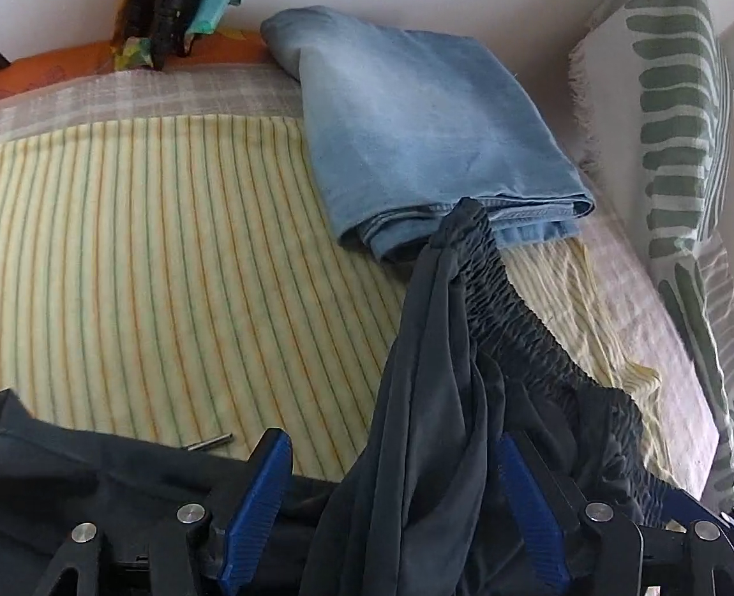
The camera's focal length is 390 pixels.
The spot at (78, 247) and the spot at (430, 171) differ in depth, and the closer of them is the spot at (78, 247).
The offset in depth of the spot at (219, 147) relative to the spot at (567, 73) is -0.237 meters.
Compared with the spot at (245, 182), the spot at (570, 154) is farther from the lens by 0.257 meters.
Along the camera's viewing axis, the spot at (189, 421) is 0.133 meters out.
